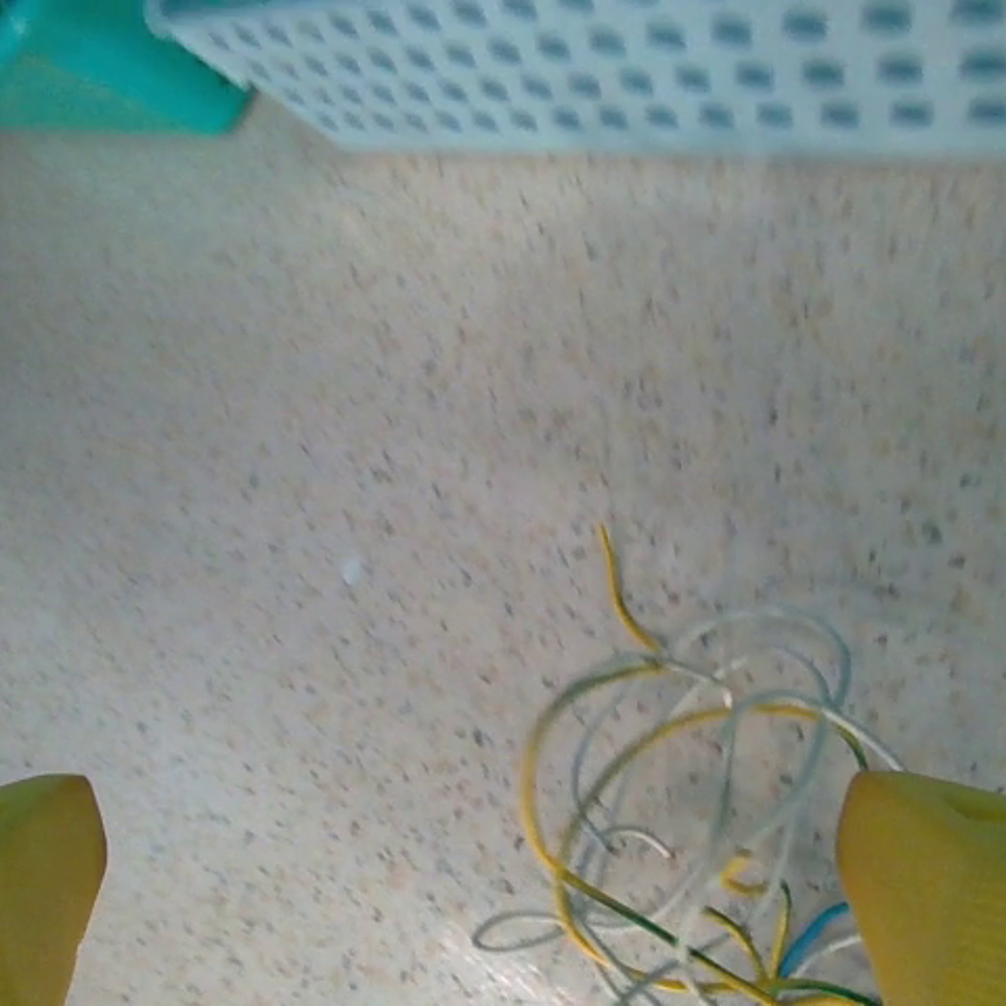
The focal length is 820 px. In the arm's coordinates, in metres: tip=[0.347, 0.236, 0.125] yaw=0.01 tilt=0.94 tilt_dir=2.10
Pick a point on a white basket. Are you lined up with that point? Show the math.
White basket: pixel (929, 78)
Where the gripper would land if it went straight down: (754, 794)
Gap right in the image ≈ 0.061 m
Gap up in the image ≈ 0.132 m
Image right, in the arm's axes = (cos(yaw), sin(yaw)) = (cos(0.01), sin(0.01)) = (1.000, 0.010)
Image up, in the arm's axes = (-sin(yaw), cos(yaw)) = (-0.010, 1.000)
Move = gap right * image right + gap up * image up = 0.061 * (1.000, 0.010) + 0.132 * (-0.010, 1.000) = (0.060, 0.133) m
New position = tip + move = (0.347, 0.236) + (0.060, 0.133) = (0.407, 0.369) m
Distance to move = sqrt(0.060^2 + 0.133^2) = 0.146 m
Lined up (within 0.02 m)? 0.146 >= 0.02, so no
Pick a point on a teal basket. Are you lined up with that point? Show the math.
Teal basket: pixel (133, 72)
Where the gripper would land if it went straight down: (754, 794)
Gap right in the image ≈ -0.186 m
Gap up in the image ≈ 0.263 m
Image right, in the arm's axes = (cos(yaw), sin(yaw)) = (cos(0.01), sin(0.01)) = (1.000, 0.010)
Image up, in the arm's axes = (-sin(yaw), cos(yaw)) = (-0.010, 1.000)
Move = gap right * image right + gap up * image up = -0.186 * (1.000, 0.010) + 0.263 * (-0.010, 1.000) = (-0.189, 0.261) m
New position = tip + move = (0.347, 0.236) + (-0.189, 0.261) = (0.158, 0.497) m
Distance to move = sqrt((-0.189)^2 + 0.261^2) = 0.322 m
Lined up (within 0.02 m)? 0.322 >= 0.02, so no
